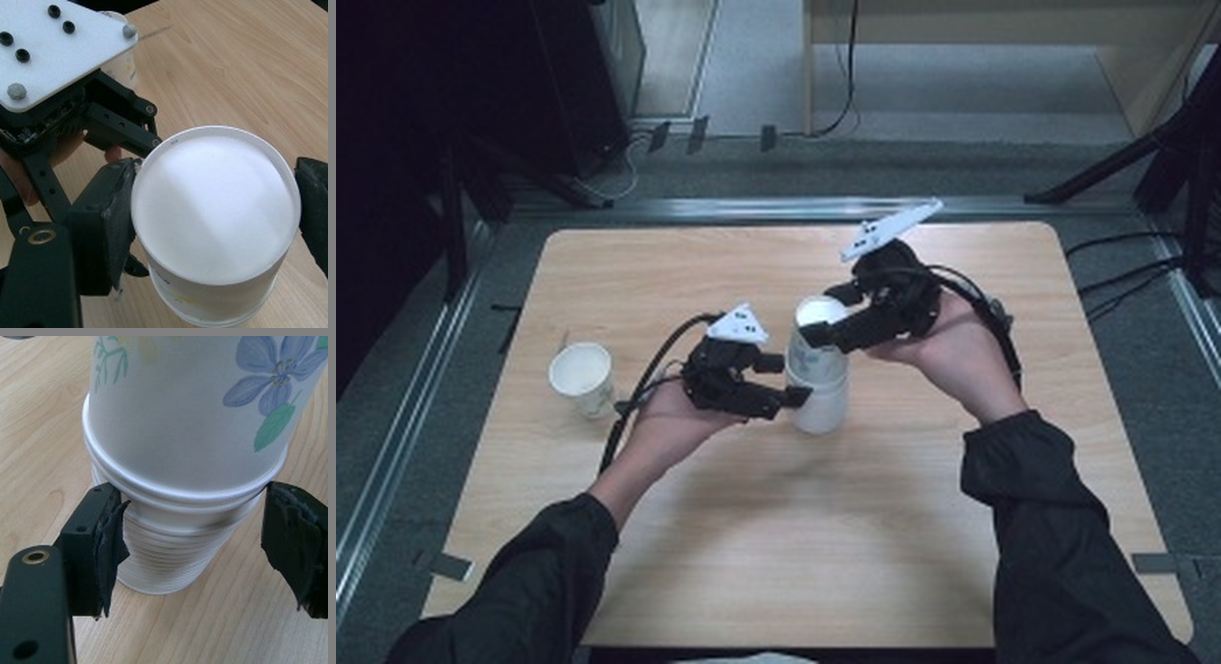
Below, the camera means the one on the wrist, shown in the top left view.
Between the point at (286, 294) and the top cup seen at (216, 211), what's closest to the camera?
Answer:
The top cup seen at (216, 211)
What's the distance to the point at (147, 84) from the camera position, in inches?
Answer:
16 inches
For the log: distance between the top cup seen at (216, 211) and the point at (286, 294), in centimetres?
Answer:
20 centimetres
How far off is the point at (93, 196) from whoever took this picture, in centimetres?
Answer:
8 centimetres
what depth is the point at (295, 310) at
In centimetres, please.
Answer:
23 centimetres
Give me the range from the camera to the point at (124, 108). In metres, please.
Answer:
0.19 metres
